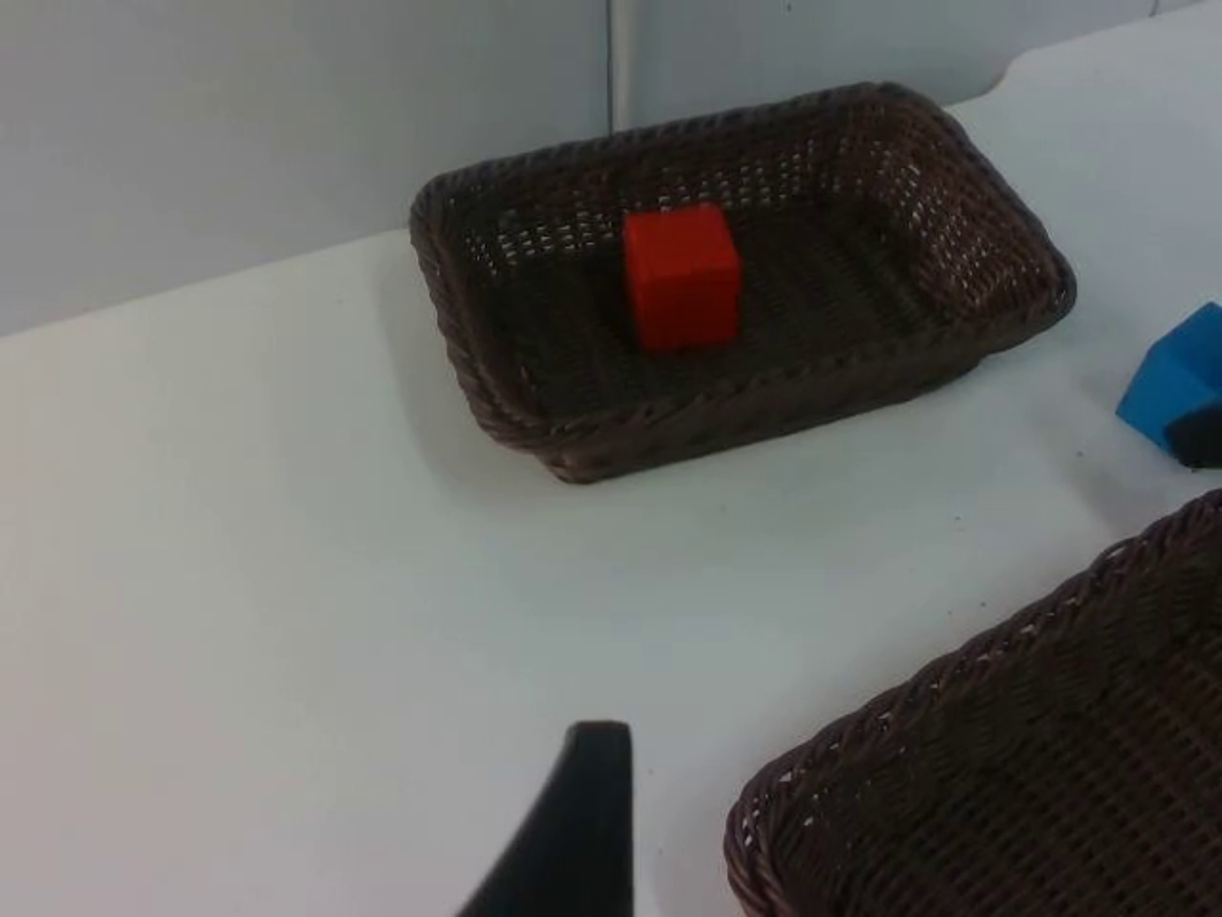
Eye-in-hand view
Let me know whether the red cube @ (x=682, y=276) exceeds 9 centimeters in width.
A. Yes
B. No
B. No
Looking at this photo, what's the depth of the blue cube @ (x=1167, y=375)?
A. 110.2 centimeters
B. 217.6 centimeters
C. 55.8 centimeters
C. 55.8 centimeters
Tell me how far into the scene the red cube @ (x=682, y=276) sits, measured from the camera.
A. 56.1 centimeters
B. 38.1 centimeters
A. 56.1 centimeters
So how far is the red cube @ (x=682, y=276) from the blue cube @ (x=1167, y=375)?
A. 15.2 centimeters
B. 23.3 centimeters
B. 23.3 centimeters
